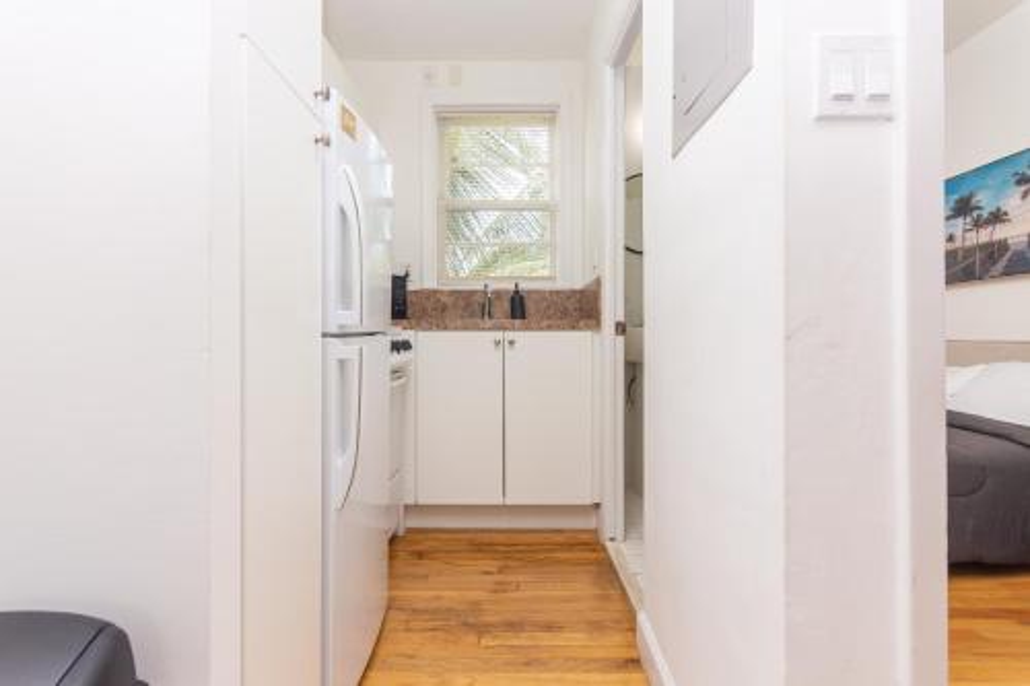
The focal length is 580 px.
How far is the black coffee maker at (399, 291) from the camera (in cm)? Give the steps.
Edge pixels: (401, 272), (399, 321)
Real size ~ 25.9 cm
Apparent size = sqrt((401 - 399)**2 + (321 - 272)**2) = 49 px
Depth = focal length * real size / apparent size = 580 * 25.9 / 49 = 306.6 cm
